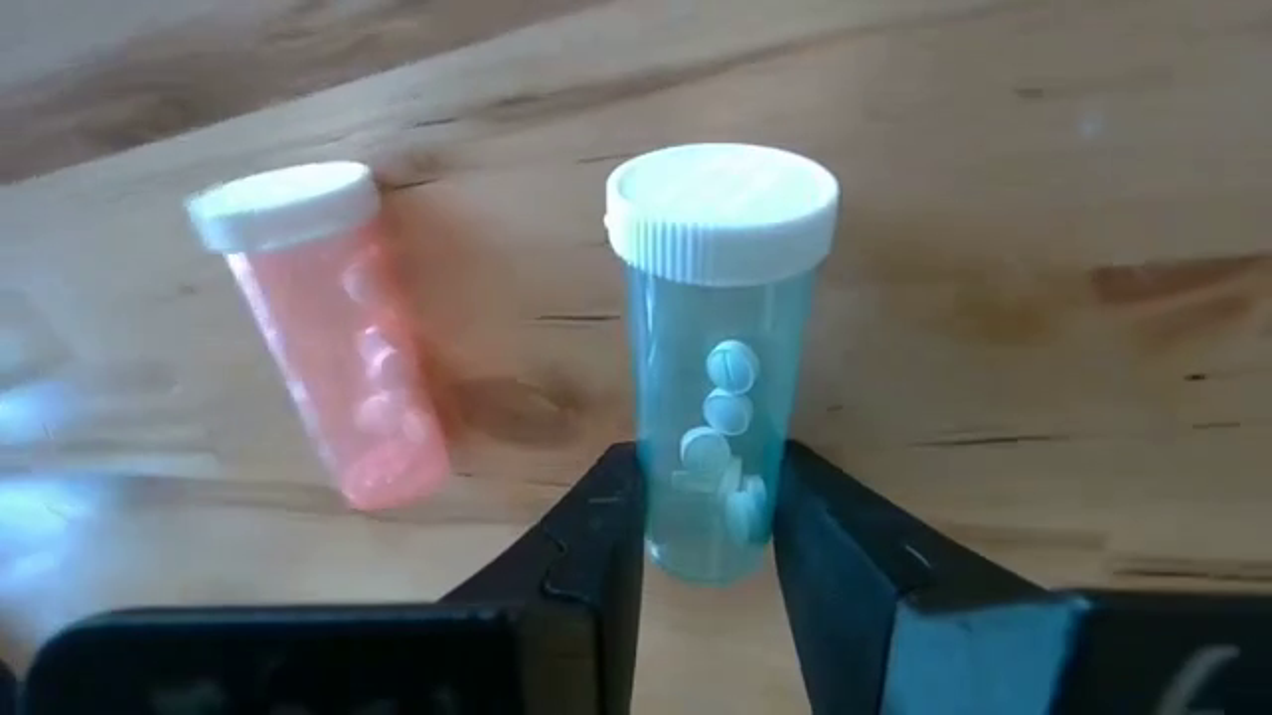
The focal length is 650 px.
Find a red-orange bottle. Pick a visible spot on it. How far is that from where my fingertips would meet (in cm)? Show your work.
Where the fingertips would meet: pixel (712, 467), depth ~ 10.9 cm
Red-orange bottle: pixel (328, 328), depth ~ 11.9 cm
Ahead = object depth - fingertip depth = 11.9 - 10.9 = 1.0 cm
Right of the fingertips ~ -7.0 cm
Down from the fingertips ~ -2.4 cm
Total distance = sqrt(ahead**2 + right**2 + down**2) = sqrt(1.0**2 + (-7.0)**2 + (-2.4)**2) = 7.5 cm
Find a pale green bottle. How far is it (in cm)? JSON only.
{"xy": [714, 400], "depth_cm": 8.2}
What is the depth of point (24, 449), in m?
0.225
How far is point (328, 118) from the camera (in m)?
0.108
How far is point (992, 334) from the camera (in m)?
0.087
